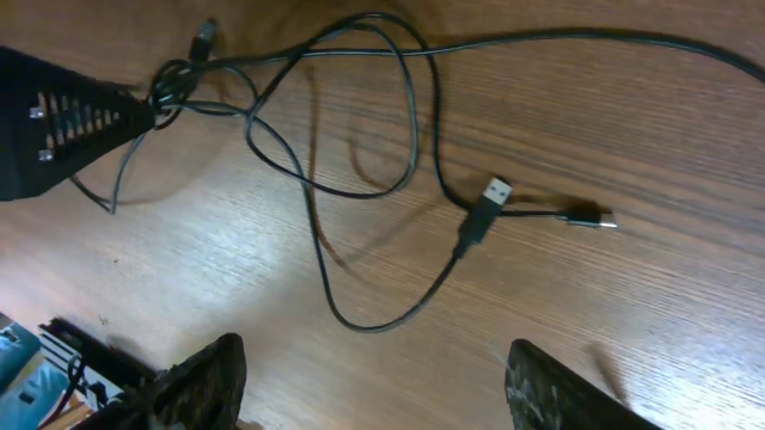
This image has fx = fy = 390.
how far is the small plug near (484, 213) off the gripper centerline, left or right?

Taken left-right from the claw, the small plug near (484, 213) is located 2.3 inches to the right.

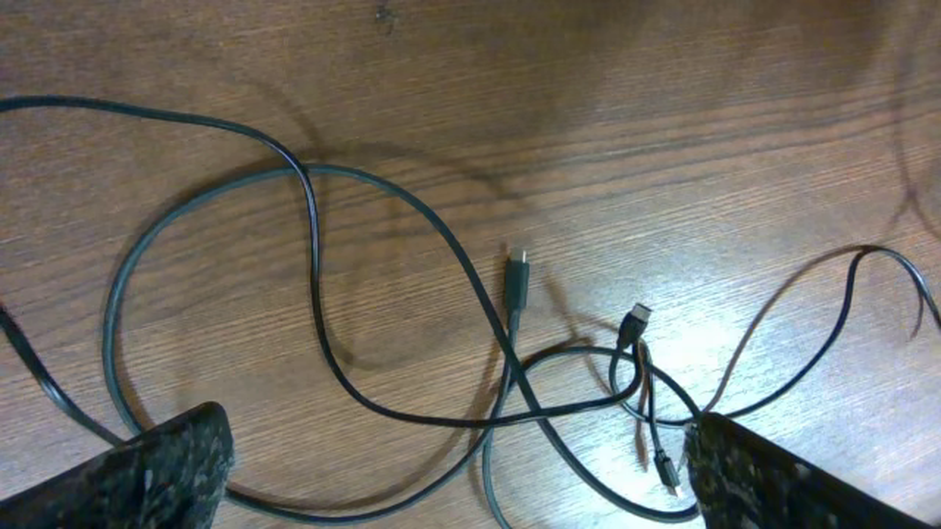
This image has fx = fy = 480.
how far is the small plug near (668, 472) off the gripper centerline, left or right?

Taken left-right from the claw, the small plug near (668, 472) is located 4.6 inches to the right.

